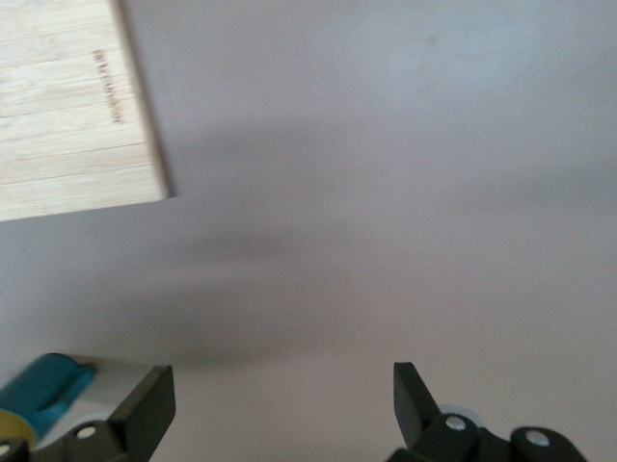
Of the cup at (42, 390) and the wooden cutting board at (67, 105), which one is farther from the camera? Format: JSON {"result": "cup"}
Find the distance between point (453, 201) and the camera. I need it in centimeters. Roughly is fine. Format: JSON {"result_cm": 41}
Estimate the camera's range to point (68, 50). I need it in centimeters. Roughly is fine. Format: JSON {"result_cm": 36}
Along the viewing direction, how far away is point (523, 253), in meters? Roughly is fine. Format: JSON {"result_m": 0.42}
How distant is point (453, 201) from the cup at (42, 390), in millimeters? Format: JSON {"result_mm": 528}
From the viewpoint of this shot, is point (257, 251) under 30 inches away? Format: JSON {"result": true}
